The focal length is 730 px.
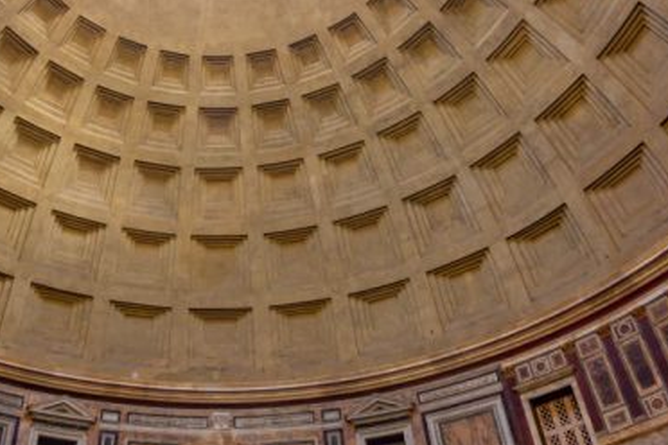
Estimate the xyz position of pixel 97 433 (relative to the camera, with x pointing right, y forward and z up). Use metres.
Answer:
(-6.21, 18.66, -5.53)

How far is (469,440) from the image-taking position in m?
18.5

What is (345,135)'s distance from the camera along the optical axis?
2260cm

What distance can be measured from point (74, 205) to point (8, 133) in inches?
112

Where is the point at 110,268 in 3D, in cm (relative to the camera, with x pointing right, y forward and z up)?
(-673, 2128, -138)

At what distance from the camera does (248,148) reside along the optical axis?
2283 centimetres

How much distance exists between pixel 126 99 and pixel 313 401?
10.4 meters

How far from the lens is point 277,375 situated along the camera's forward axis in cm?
2116

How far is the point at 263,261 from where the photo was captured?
73.6 ft

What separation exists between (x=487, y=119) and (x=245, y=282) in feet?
27.7

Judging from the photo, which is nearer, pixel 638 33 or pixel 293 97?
pixel 638 33

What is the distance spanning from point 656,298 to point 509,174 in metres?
5.24

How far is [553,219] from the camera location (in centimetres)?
1999

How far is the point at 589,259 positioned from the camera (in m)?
19.1

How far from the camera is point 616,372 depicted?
17359mm

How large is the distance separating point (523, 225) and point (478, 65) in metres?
4.54

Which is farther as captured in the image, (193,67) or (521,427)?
(193,67)

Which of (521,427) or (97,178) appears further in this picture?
(97,178)

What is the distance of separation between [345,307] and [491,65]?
790cm

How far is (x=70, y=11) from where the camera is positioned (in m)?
20.1

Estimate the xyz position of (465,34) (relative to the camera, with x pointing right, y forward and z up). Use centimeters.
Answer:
(354, 2092, 522)
